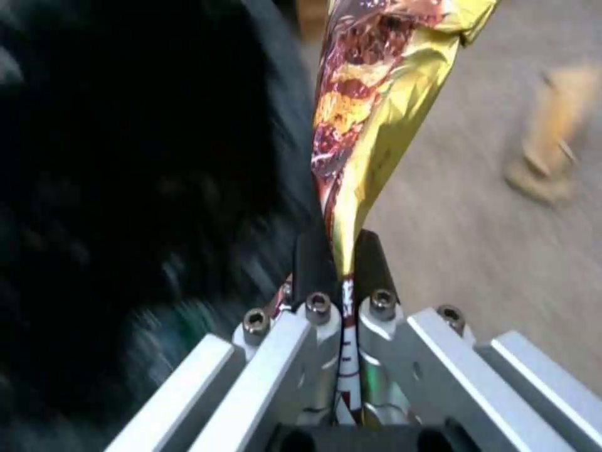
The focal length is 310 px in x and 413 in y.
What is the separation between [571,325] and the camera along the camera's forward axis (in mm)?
340

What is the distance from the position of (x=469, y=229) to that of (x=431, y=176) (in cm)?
11.0

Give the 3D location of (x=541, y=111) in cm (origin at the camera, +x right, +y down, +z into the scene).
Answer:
(35.4, -13.0, 44.4)

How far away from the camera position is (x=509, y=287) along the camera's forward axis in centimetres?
38.2

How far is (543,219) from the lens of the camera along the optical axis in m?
0.424

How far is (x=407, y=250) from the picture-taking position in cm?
45.4

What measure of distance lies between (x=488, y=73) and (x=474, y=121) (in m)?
0.148

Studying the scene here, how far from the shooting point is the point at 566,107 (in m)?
0.431

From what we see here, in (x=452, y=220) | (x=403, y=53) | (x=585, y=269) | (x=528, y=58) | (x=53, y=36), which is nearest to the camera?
(x=403, y=53)

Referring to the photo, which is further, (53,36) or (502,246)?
(502,246)

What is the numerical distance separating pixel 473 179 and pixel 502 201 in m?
0.055

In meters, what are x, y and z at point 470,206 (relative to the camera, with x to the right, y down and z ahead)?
(0.263, -0.025, 0.470)

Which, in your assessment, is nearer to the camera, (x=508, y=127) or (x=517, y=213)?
(x=517, y=213)

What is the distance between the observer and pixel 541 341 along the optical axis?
339mm

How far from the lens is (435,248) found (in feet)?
1.453

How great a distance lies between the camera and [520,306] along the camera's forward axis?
365 mm

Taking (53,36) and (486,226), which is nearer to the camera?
(53,36)

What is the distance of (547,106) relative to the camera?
1.460 feet

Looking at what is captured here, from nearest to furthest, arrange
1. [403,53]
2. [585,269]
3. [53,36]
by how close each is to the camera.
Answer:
[403,53] < [53,36] < [585,269]

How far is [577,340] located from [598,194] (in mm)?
196

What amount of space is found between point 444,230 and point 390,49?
1.289ft

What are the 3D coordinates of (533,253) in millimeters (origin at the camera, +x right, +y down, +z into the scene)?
(307, 25, 399)

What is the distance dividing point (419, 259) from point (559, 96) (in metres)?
0.276
